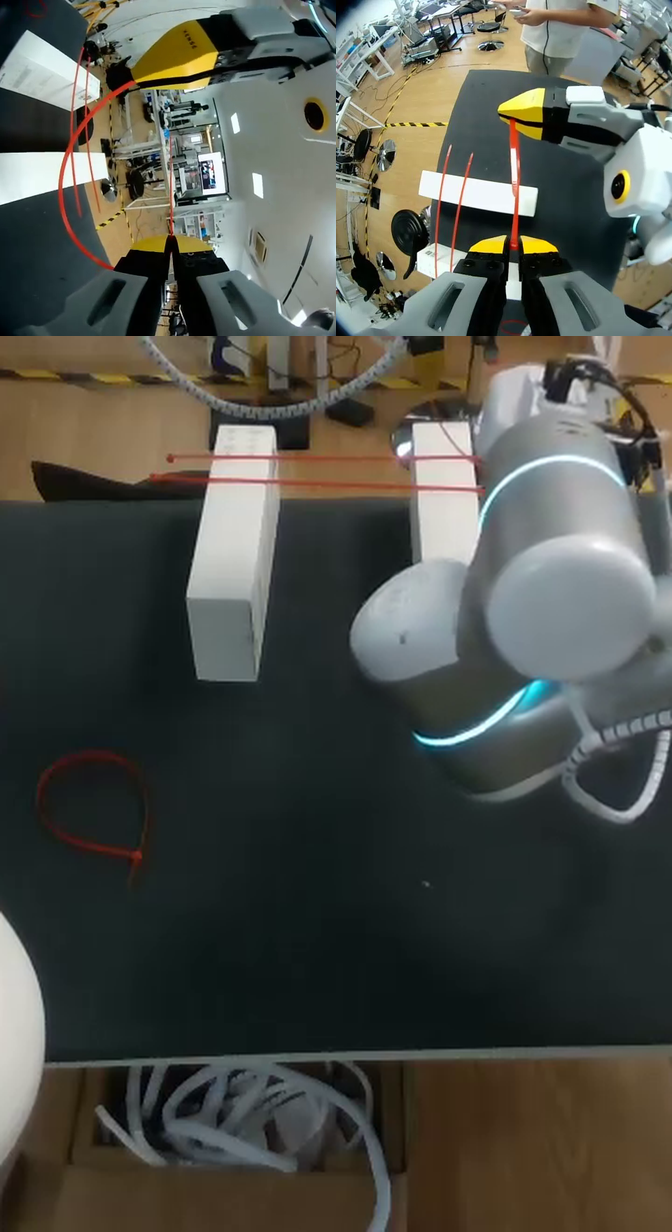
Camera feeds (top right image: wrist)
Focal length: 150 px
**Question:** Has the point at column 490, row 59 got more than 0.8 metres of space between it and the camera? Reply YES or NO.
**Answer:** YES

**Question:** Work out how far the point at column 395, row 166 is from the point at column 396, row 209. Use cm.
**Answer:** Looks like 44.9 centimetres.

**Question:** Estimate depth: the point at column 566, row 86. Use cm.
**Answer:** 49.3 centimetres.

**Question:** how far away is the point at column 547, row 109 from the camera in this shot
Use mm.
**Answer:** 109 millimetres or so.

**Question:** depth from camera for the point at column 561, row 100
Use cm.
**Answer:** The camera is 10.5 centimetres from the point at column 561, row 100.

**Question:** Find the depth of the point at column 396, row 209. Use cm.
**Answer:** Maybe 120.4 centimetres.

